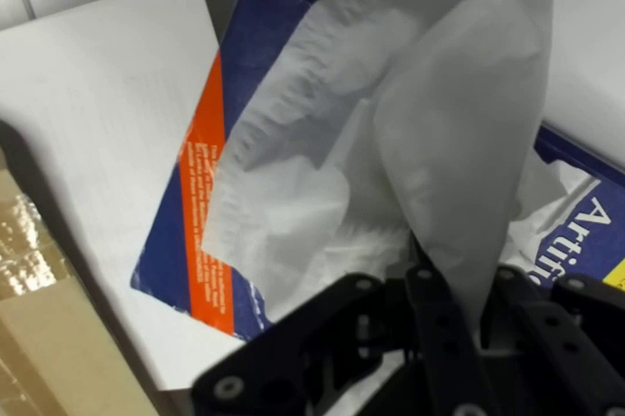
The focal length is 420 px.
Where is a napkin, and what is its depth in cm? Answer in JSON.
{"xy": [461, 127], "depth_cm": 14.3}
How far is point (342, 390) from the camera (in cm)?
11.2
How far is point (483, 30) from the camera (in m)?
0.14
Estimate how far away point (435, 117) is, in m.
0.14
